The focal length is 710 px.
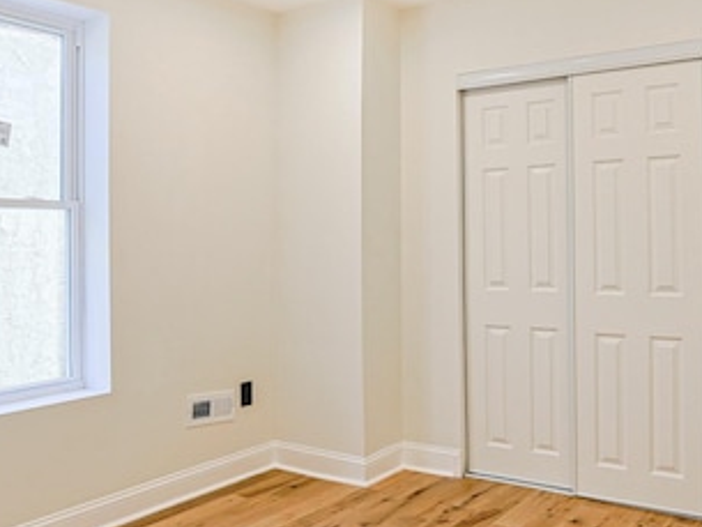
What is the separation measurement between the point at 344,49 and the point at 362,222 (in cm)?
91

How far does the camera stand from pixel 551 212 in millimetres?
3385

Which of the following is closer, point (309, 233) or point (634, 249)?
point (634, 249)

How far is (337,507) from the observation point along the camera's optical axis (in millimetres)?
3343

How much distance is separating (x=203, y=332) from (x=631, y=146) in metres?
2.26

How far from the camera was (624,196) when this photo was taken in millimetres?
3133

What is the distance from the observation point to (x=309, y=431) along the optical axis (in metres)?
3.87

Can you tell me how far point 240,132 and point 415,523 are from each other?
214cm

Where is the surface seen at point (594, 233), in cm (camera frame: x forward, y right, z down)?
(323, 116, -14)

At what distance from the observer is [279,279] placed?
13.1 feet

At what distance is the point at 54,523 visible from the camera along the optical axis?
9.99 ft

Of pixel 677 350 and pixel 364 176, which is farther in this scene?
pixel 364 176

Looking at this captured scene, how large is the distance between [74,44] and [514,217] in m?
2.21

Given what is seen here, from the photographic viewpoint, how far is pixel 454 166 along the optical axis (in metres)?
3.67

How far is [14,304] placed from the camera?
3.09m

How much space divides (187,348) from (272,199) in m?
0.95

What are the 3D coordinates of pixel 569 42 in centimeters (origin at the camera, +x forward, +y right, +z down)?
(325, 105, -106)

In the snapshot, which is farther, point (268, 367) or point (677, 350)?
point (268, 367)

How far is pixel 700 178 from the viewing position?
9.59 feet

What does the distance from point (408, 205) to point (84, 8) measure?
1.81 m

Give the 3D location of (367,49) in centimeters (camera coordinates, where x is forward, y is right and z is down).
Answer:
(363, 9, -111)
